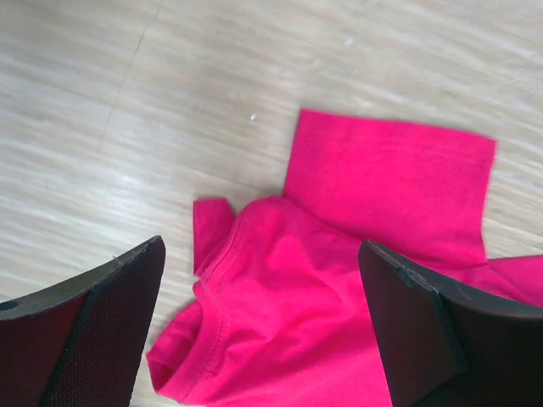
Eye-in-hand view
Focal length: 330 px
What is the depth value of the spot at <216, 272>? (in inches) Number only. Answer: 9.9
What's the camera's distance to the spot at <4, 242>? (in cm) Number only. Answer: 28.2
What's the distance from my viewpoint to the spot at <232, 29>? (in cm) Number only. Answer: 25.8
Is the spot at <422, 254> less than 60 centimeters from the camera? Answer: Yes
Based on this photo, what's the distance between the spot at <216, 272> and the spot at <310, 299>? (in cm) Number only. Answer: 8.1
